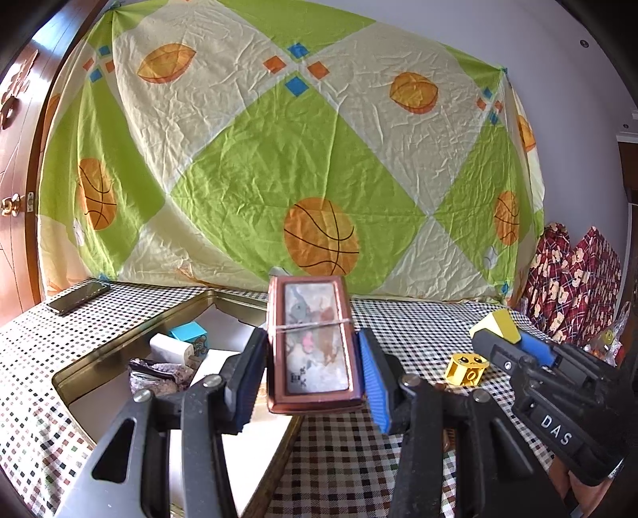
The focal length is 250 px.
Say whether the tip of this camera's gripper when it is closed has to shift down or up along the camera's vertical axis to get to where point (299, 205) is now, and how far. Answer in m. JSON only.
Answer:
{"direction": "up", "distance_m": 0.160}

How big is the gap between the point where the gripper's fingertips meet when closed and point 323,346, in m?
0.024

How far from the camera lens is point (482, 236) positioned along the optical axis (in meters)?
0.522

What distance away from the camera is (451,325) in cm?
43.7

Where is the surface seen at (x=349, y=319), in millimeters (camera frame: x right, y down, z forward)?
(18, 23, 117)

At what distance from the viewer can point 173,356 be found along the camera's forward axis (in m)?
0.210

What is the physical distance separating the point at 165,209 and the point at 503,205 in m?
0.844

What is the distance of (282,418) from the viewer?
144 mm

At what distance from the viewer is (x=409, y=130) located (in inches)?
16.96

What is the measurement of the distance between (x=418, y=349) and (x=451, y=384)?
9.4 cm

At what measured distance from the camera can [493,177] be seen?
19.17 inches

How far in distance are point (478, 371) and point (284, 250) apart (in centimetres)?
38.4

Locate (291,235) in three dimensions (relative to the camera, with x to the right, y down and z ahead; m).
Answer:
(-0.038, -0.069, 0.451)

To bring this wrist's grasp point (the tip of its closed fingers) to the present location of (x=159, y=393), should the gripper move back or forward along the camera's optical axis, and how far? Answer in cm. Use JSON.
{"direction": "forward", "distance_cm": 3.4}

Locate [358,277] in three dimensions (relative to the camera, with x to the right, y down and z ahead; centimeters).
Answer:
(9.7, 1.2, 50.0)

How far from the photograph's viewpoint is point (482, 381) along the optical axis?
0.258 meters

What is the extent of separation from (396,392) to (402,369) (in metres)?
0.015

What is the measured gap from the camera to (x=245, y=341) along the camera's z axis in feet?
1.023

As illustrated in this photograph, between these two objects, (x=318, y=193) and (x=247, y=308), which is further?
(x=318, y=193)

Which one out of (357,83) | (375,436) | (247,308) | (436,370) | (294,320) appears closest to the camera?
(294,320)

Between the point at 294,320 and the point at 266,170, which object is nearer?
the point at 294,320

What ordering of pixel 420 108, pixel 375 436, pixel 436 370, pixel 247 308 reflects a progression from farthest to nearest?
pixel 420 108
pixel 247 308
pixel 436 370
pixel 375 436

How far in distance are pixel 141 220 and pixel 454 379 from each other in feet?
2.007

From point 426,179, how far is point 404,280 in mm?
235

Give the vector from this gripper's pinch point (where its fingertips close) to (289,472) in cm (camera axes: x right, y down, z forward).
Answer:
(-1.7, 11.9, 1.0)

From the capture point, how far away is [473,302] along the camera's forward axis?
1.812ft

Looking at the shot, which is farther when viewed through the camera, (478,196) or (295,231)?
(478,196)
